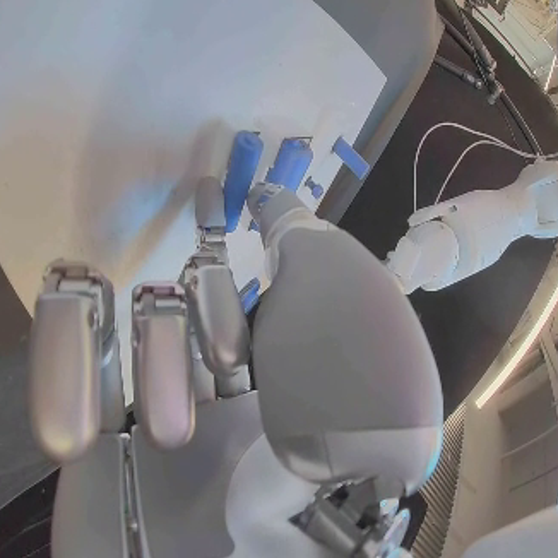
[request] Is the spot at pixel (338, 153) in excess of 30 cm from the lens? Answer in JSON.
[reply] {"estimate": false}
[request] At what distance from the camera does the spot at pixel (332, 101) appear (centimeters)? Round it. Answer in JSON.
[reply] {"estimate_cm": 19}
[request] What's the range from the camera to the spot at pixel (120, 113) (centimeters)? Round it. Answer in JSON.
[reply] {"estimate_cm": 6}
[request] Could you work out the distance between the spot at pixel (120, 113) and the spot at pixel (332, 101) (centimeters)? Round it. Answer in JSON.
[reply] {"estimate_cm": 18}
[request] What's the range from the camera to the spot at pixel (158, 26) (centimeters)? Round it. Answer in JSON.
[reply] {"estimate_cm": 5}
